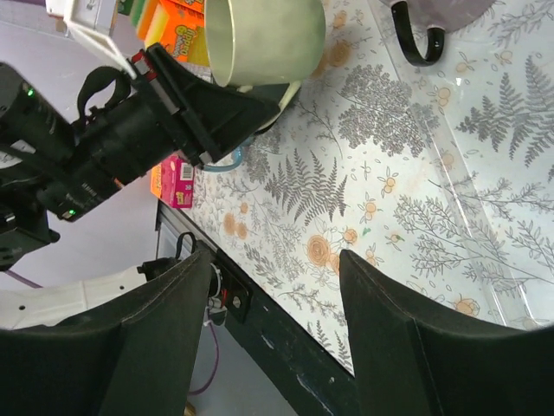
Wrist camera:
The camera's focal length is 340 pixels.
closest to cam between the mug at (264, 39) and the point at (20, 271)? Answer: mug at (264, 39)
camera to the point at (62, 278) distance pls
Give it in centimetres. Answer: 76.3
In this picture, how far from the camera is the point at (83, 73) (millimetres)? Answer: 633
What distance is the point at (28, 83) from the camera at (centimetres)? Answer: 19.8
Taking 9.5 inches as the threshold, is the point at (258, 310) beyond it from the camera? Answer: Yes
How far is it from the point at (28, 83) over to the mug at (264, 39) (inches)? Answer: 6.5
